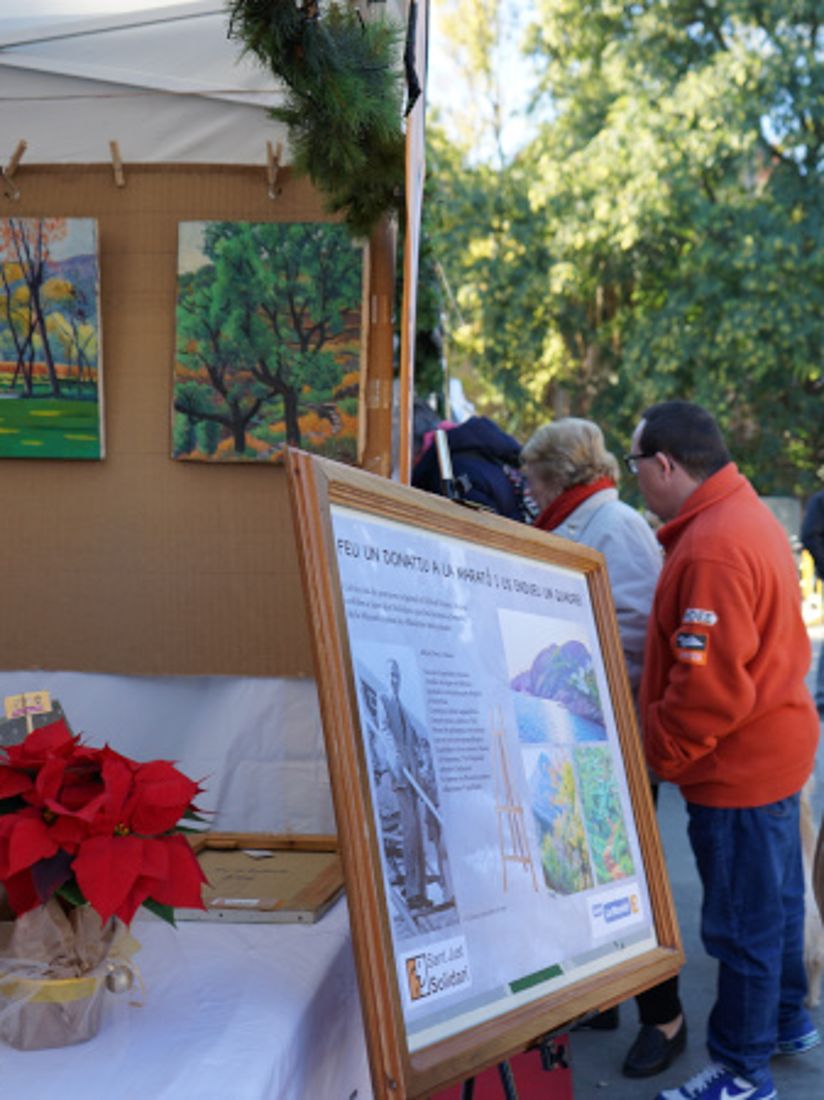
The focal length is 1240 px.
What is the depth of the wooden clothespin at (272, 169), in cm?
291.4
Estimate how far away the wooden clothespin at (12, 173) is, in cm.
290.2
